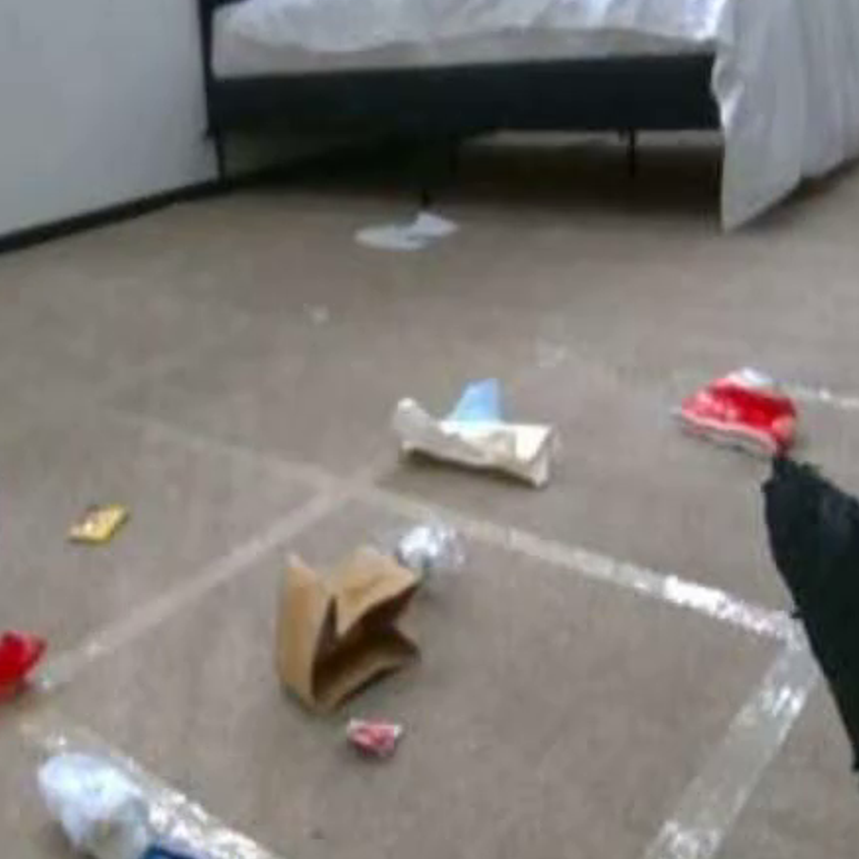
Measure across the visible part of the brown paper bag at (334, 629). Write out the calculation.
Physical span ≈ 12.9 cm
Edge pixels: (276, 629), (400, 629)
Apparent span = 400 - 276 = 124 px
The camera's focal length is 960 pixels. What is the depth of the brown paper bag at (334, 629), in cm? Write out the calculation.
Depth = focal length × physical span / apparent span = 960 × 12.9 / 124 = 99.9 cm
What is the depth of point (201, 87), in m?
3.581
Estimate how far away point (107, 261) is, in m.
2.808
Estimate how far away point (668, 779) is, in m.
0.785
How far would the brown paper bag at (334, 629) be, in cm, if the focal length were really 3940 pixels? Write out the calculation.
Depth = focal length × physical span / apparent span = 3940 × 12.9 / 124 = 409.9 cm
